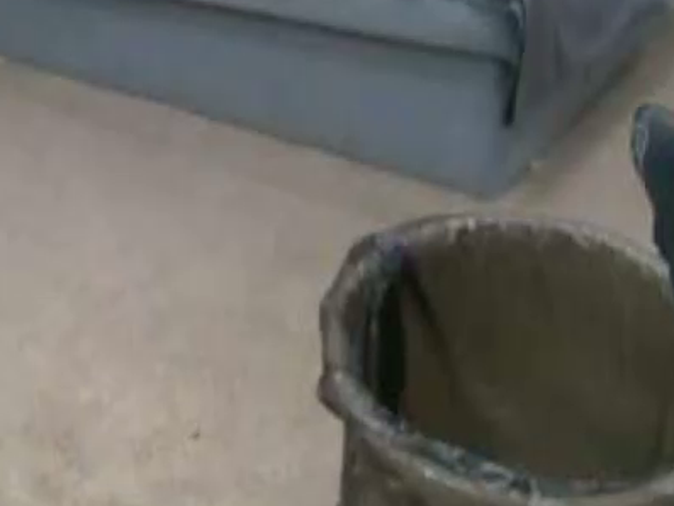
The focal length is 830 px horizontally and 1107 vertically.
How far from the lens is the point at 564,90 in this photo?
1.30 metres

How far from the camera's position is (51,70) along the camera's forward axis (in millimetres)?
1750

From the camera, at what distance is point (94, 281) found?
112.6 cm

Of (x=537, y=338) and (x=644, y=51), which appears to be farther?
(x=644, y=51)

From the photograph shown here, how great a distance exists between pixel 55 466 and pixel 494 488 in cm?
57.1

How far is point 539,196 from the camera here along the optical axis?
4.094 ft

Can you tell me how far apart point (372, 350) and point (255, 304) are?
1.500 ft

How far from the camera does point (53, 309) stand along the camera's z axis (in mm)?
1081

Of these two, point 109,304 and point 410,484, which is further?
point 109,304

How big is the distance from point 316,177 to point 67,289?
416 millimetres

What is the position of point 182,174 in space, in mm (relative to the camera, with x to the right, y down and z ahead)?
(-254, -95, 1346)

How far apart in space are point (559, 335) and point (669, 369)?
8.0cm

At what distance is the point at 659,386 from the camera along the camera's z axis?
61.7cm

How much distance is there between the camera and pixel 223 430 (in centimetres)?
90.7

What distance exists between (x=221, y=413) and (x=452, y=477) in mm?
505

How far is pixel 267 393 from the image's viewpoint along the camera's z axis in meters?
0.95

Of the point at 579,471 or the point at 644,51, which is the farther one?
the point at 644,51

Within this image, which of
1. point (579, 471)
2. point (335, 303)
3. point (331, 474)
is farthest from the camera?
point (331, 474)

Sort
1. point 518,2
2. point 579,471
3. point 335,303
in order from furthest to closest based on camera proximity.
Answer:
point 518,2 > point 579,471 > point 335,303

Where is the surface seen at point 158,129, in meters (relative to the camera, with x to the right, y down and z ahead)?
(-0.325, -0.165, 1.488)

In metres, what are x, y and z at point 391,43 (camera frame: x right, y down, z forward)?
(0.076, -0.228, 1.222)

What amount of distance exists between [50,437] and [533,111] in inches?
29.09

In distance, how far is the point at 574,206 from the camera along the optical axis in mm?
1218
